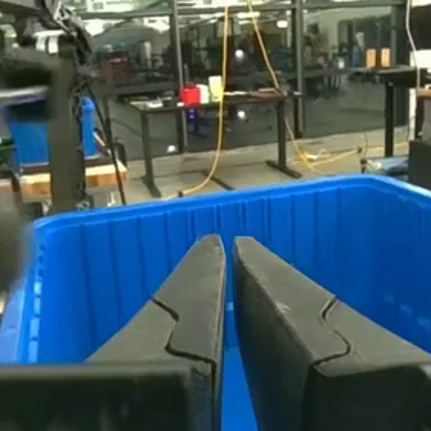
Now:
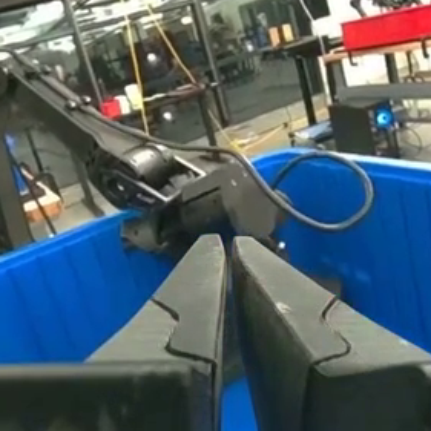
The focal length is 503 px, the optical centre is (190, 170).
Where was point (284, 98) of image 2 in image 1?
[365, 123]
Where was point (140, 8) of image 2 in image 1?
[239, 3]
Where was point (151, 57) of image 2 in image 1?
[238, 53]
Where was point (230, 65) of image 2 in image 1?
[317, 78]
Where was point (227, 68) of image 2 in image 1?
[313, 80]
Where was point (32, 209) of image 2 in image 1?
[97, 174]
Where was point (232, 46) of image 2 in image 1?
[322, 60]
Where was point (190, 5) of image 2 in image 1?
[291, 10]
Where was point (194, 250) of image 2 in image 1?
on the gripper
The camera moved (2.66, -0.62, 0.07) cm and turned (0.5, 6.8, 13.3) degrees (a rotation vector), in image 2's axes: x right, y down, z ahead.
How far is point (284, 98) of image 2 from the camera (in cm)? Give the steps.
In image 1: (365, 123)
Lens distortion: small
With the camera's turn undone = (365, 123) rotated by (-0.5, -6.8, -13.3) degrees = (287, 98)
Disparity in x = 287 - 284 = 3 px, too small to triangulate
Depth by eye ~ 598.0 cm
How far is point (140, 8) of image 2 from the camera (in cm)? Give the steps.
In image 1: (239, 3)
Lens distortion: small
With the camera's turn undone = (239, 3) rotated by (-0.5, -6.8, -13.3) degrees = (141, 8)
Disparity in x = 141 - 140 = 1 px, too small to triangulate
Depth by eye ~ 540.6 cm
